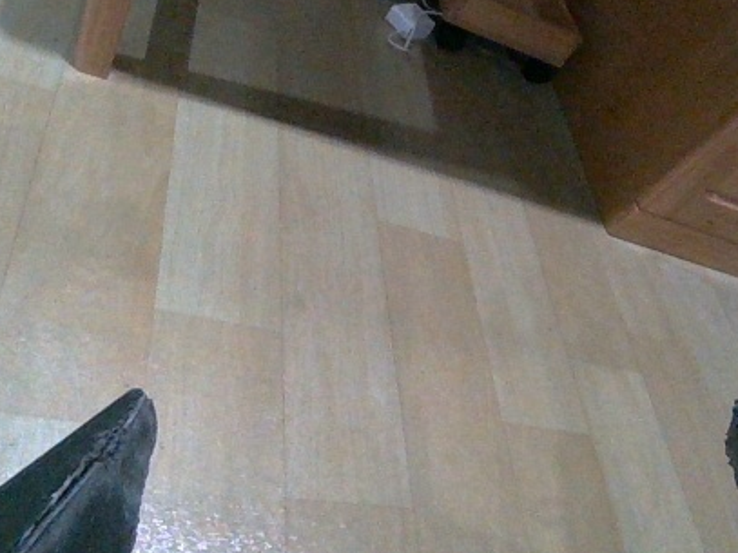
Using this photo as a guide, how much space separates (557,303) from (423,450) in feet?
1.192

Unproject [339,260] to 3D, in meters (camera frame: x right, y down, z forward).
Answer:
(-0.036, -0.020, 0.896)

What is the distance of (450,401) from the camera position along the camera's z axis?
838 millimetres

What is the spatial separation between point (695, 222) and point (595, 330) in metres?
0.324

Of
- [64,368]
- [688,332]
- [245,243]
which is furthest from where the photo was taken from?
[688,332]

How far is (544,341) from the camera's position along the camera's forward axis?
975 mm

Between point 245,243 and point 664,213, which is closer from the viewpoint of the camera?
point 245,243

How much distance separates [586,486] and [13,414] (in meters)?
0.624

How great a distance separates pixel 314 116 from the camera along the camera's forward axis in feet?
3.489

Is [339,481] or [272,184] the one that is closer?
[339,481]

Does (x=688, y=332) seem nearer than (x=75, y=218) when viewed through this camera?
No

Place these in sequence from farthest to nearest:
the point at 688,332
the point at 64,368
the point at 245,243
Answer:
1. the point at 688,332
2. the point at 245,243
3. the point at 64,368

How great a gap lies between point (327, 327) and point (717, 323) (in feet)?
2.438

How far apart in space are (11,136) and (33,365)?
28.8cm

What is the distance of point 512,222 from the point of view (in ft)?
3.671

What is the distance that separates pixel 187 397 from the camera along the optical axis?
27.40 inches

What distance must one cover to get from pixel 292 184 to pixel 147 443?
2.829 ft

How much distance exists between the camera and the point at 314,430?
738 millimetres

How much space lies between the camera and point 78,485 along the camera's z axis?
8.0 centimetres

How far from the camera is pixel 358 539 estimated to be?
27.32 inches

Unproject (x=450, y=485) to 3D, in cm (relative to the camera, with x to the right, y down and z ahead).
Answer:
(8.7, 22.3, 77.4)

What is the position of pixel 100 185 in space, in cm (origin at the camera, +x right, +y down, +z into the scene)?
(-29.9, -10.1, 80.7)

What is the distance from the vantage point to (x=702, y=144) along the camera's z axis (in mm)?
1092
